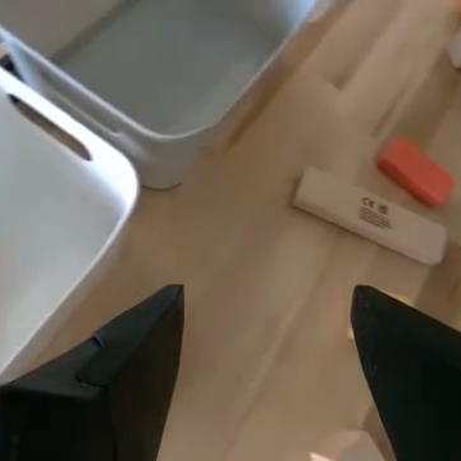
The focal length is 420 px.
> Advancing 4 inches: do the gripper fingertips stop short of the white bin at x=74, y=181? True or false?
True
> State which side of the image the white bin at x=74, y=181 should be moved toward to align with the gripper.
right
